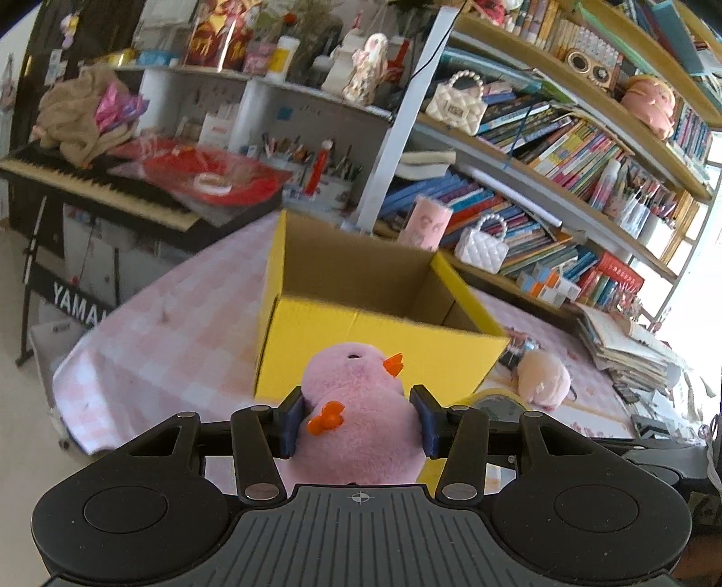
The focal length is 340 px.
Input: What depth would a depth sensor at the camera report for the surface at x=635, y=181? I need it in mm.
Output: Seen from the camera, the surface at x=635, y=181 lies at a depth of 622 mm.
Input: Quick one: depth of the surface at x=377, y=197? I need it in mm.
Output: The surface at x=377, y=197 appears at a camera distance of 740 mm.
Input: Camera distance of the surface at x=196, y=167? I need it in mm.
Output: The depth of the surface at x=196, y=167 is 631 mm.
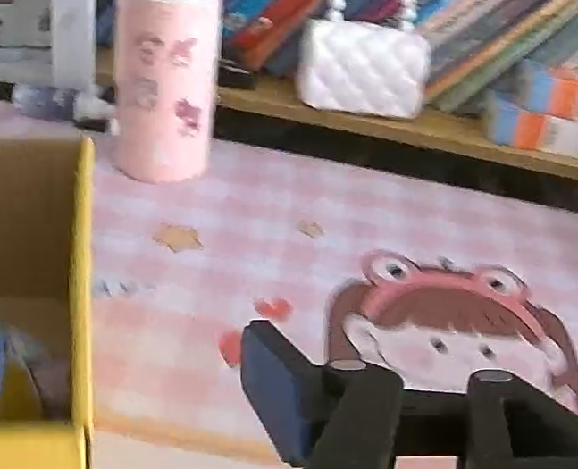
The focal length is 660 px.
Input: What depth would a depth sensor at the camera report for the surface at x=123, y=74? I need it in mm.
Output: Seen from the camera, the surface at x=123, y=74 lies at a depth of 522 mm.
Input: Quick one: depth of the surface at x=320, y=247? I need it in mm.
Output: The surface at x=320, y=247 appears at a camera distance of 526 mm.
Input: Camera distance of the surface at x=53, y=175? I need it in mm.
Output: The depth of the surface at x=53, y=175 is 366 mm.
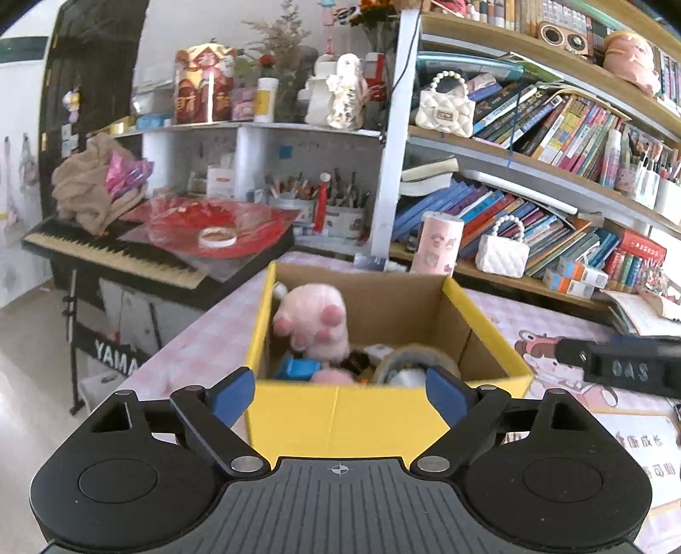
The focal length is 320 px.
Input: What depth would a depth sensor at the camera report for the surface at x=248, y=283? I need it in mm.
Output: Seen from the camera, the surface at x=248, y=283 lies at a depth of 576 mm.
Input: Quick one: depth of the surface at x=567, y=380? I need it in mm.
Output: The surface at x=567, y=380 appears at a camera distance of 411 mm.
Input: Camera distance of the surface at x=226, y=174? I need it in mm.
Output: The depth of the surface at x=226, y=174 is 826 mm.
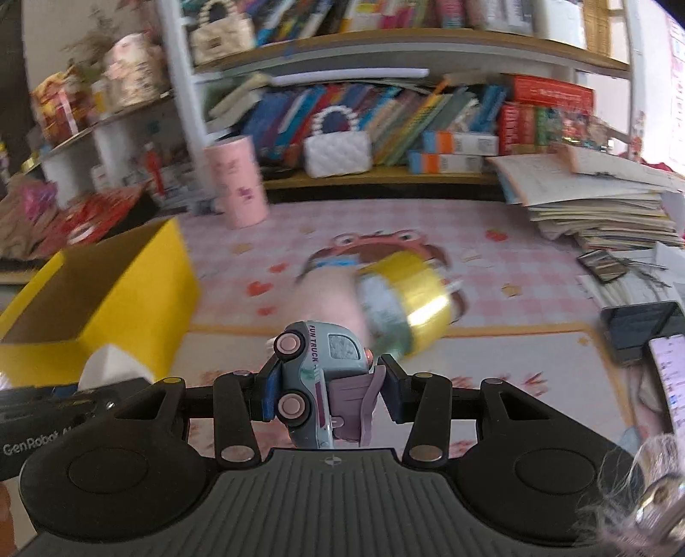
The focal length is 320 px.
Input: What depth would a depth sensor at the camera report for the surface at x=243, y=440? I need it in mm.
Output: Seen from the camera, the surface at x=243, y=440 lies at a depth of 60 mm.
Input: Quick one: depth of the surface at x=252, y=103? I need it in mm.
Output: The surface at x=252, y=103 appears at a camera distance of 581 mm.
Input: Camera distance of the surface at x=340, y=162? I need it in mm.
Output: The depth of the surface at x=340, y=162 is 596 mm.
